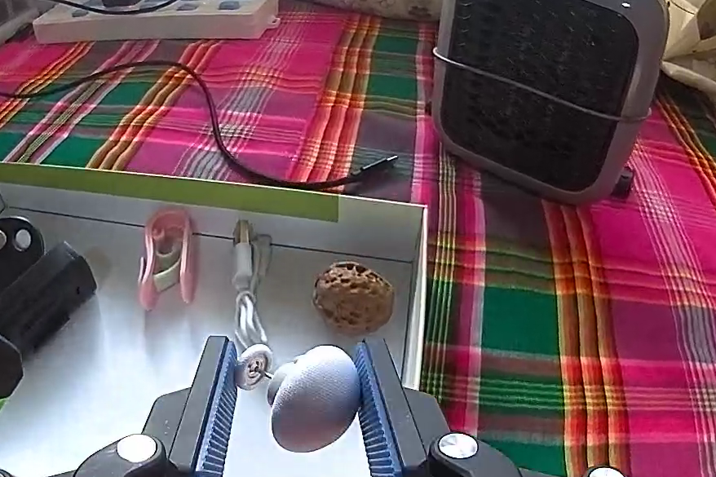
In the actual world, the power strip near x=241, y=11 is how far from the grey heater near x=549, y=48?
11.0 in.
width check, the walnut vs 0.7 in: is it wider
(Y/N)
Y.
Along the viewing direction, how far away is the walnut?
7.2 in.
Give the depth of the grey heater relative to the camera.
8.0 in.
